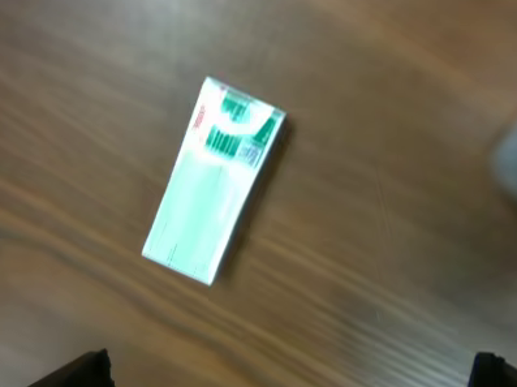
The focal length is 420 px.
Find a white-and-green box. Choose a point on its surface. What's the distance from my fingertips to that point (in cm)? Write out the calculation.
Where the fingertips would meet: at (288, 373), depth: about 9.5 cm
White-and-green box: at (235, 124), depth: about 24.8 cm
Ahead = object depth - fingertip depth = 24.8 - 9.5 = 15.3 cm
Right of the fingertips: about -3.3 cm
Down from the fingertips: about -9.2 cm
Total distance = sqrt(ahead^2 + right^2 + down^2) = sqrt(15.3^2 + (-3.3)^2 + (-9.2)^2) = 18.2 cm
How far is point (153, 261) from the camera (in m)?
0.305
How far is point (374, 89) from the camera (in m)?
0.263
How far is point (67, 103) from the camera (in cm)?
27.5
